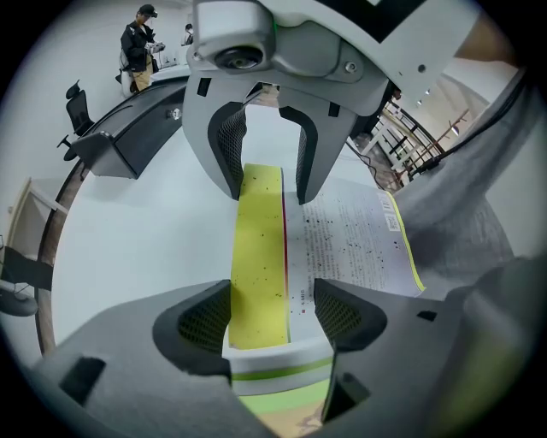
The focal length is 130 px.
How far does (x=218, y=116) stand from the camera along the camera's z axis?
2.53 inches

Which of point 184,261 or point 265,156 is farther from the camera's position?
point 265,156

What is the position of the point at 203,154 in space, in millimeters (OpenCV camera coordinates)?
(-48, -43, 77)

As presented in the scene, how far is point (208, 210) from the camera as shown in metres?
0.127

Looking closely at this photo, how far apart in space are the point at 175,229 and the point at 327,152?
145mm

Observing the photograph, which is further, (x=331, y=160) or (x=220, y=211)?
(x=220, y=211)

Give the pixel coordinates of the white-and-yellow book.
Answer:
[342,239]

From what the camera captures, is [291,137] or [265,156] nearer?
[265,156]

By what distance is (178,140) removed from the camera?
16.3 centimetres

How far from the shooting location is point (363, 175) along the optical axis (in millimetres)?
234

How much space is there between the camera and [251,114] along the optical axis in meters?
0.250

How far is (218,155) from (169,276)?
110 mm

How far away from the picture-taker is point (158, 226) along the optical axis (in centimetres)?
10.6

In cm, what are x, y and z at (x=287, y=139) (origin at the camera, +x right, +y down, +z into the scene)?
(2.7, -15.0, 22.6)

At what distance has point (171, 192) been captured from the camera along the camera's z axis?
0.125 m

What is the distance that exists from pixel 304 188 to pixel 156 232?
145 mm

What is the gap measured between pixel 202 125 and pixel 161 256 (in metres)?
0.115

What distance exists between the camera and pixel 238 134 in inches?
3.82
